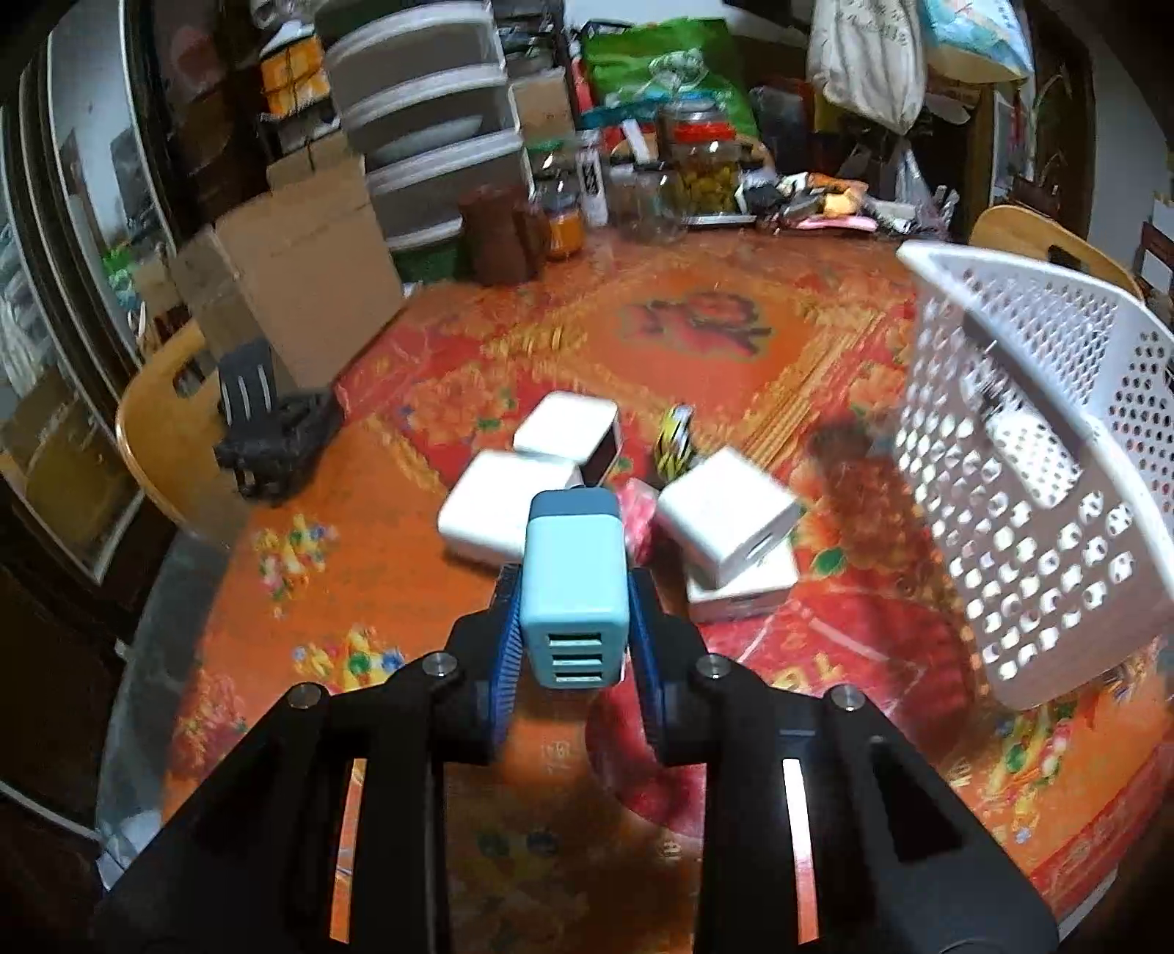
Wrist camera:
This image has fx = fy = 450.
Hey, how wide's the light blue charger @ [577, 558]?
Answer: From the image, the width of the light blue charger @ [577, 558] is estimated at 24 mm.
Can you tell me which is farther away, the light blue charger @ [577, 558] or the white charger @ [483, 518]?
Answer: As for the light blue charger @ [577, 558] and the white charger @ [483, 518], the farther away is the white charger.
